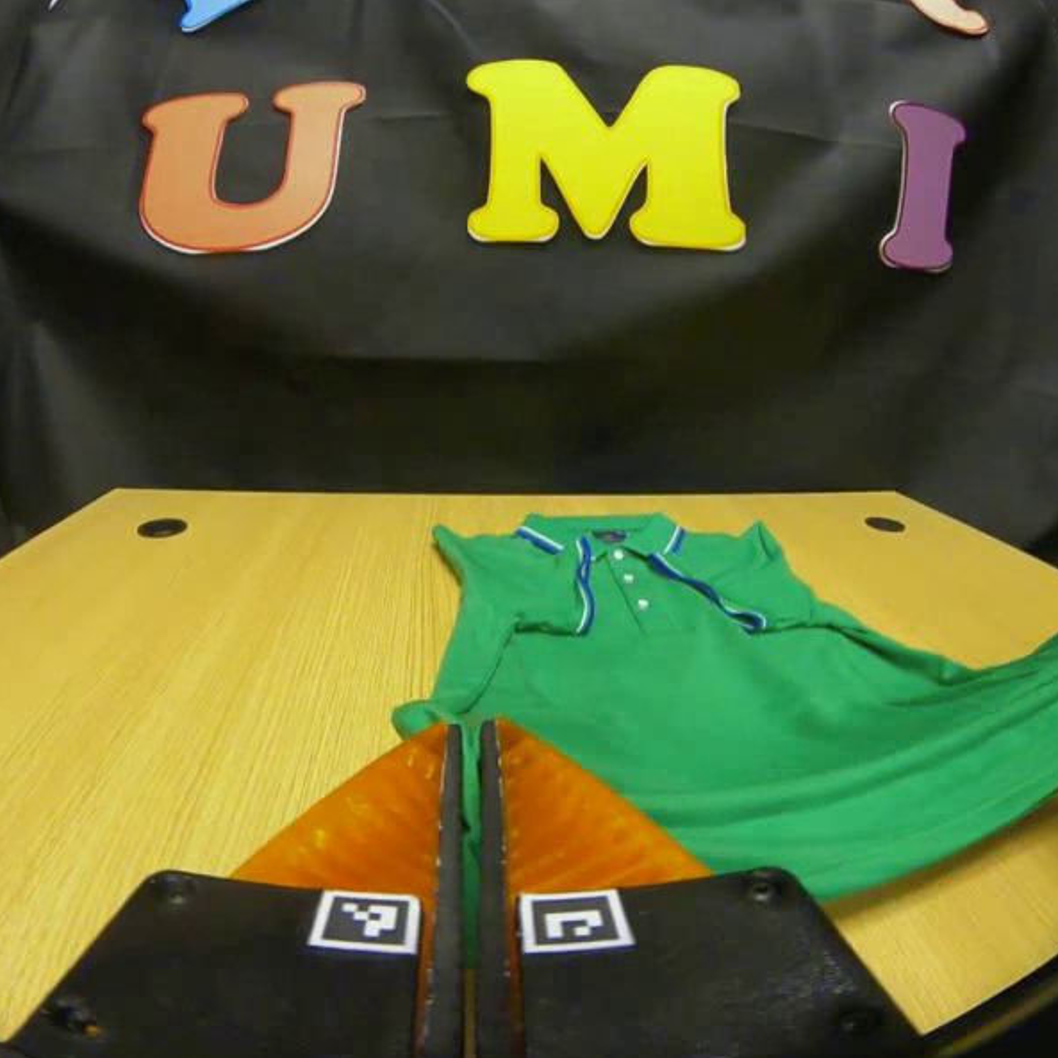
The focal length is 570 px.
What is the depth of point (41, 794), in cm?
19.3
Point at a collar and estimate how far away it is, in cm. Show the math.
Location: (653, 530)
Endpoints: (518, 536), (684, 536)
Span in pixels = 684 − 518 = 166 px
Physical span ≈ 16.4 cm
Distance = focal length × physical span / span in pixels = 570 × 16.4 / 166 = 56.3 cm
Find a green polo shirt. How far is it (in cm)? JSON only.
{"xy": [828, 753], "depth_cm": 23.3}
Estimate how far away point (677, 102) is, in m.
0.51
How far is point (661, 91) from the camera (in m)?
0.51
